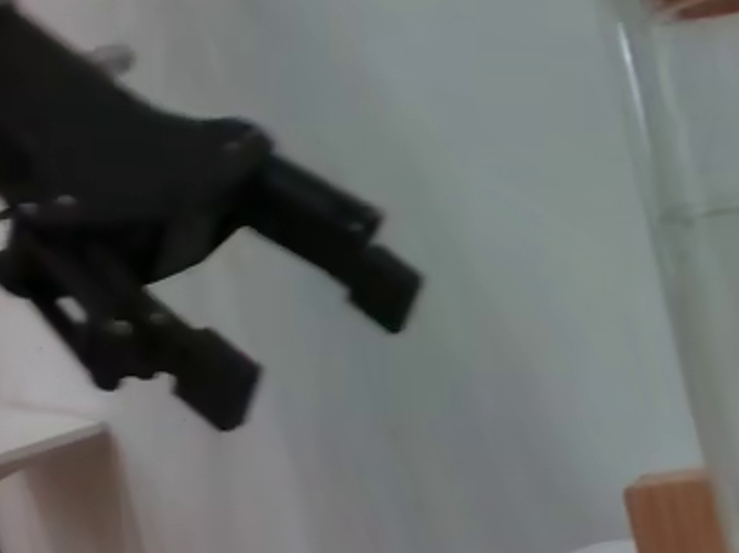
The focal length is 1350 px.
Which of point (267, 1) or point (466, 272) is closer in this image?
point (466, 272)

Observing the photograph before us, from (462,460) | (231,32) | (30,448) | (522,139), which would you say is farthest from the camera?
(30,448)

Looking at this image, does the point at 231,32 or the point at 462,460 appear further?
the point at 231,32

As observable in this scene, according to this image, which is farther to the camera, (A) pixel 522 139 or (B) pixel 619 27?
(A) pixel 522 139

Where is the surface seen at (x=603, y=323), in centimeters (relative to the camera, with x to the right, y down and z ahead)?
(15.0, 3.0, 86.1)

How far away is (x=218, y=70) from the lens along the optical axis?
4.302 ft

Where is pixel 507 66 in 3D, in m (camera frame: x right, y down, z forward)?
(0.090, -0.139, 0.885)

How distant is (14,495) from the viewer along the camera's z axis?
293.7cm

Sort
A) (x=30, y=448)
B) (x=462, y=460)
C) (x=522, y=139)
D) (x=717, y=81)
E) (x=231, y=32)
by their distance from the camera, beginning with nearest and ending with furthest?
(x=717, y=81)
(x=522, y=139)
(x=462, y=460)
(x=231, y=32)
(x=30, y=448)

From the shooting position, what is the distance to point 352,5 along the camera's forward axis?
41.35 inches

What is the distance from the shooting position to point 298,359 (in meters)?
1.342

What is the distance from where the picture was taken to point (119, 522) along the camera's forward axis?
2.176 meters

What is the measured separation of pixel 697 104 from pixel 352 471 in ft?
3.126

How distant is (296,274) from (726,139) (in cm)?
94.7

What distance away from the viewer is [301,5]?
112.6 centimetres

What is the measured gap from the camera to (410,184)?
3.408ft

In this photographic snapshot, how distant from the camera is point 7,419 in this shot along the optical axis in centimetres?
242.2

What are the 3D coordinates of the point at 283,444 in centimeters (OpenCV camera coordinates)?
(-9.0, 17.6, 144.2)

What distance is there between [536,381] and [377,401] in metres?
0.276

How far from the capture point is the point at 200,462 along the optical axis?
173.0 centimetres

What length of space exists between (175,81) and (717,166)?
43.29 inches

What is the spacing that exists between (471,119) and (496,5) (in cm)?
9.0

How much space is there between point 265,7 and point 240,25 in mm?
58
